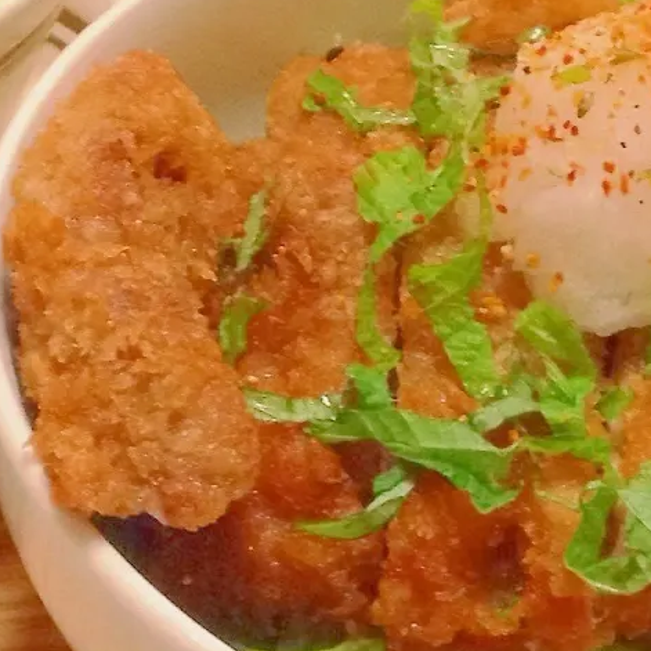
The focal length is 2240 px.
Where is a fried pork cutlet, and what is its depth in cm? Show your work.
Position in the image: (302, 364)
Opposite edges: (264, 633), (347, 49)
Size in the image = sqrt((347 - 264)**2 + (633 - 49)**2) = 590 px
Physical size ~ 7.4 cm
Depth = focal length * physical size / size in the image = 2240 * 7.4 / 590 = 28.1 cm
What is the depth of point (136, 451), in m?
0.257
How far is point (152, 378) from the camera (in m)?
0.261
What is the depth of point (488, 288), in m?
0.282
